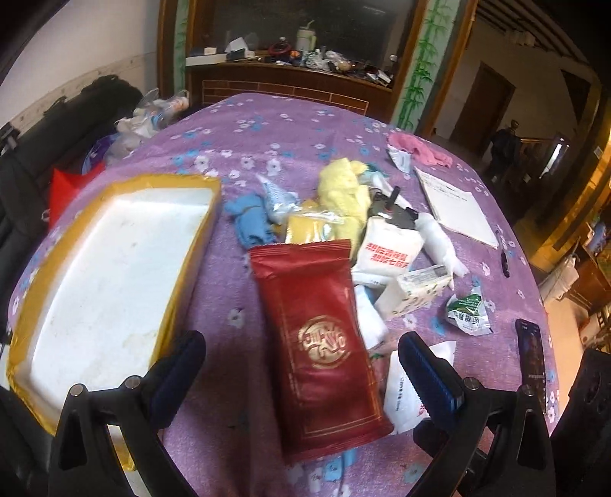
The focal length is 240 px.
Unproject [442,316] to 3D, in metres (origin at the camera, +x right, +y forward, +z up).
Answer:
(0.167, 0.239, -0.062)

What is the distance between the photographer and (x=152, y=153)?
334 millimetres

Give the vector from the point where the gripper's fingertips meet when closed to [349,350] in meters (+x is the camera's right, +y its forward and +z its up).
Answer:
(0.036, 0.030, -0.029)

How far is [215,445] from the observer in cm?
12.8

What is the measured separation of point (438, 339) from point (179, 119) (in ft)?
4.56

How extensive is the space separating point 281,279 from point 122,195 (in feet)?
0.89

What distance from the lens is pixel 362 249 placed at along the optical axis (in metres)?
0.21

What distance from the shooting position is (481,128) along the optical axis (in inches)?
112.63

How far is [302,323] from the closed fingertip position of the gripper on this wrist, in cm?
3.6

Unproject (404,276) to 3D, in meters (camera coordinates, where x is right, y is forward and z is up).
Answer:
(0.092, 0.196, -0.011)

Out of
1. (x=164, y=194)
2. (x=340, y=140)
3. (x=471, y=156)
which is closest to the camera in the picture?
(x=164, y=194)

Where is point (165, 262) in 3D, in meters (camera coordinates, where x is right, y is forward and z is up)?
(-0.145, 0.220, 0.002)

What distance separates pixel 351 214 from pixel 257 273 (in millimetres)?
108

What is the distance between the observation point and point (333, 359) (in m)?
0.16

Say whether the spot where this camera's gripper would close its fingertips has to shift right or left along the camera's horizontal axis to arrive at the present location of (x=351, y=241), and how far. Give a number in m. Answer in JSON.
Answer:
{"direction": "right", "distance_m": 0.045}

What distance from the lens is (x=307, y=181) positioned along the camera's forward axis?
33.7 centimetres

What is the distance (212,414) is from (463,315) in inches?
10.95

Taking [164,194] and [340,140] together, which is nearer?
[164,194]

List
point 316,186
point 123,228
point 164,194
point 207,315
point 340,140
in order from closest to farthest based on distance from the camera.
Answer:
point 207,315 → point 123,228 → point 164,194 → point 316,186 → point 340,140

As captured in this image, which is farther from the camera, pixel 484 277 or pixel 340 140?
pixel 340 140

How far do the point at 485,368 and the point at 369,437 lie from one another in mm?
182

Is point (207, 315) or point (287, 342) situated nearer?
point (287, 342)

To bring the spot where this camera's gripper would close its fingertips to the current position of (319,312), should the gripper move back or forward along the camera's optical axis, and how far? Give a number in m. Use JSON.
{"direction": "forward", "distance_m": 0.041}

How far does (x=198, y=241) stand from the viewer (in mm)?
193

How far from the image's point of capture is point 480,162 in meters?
3.06

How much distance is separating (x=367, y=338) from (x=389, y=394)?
2.25 inches

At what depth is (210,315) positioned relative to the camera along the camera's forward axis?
0.20m
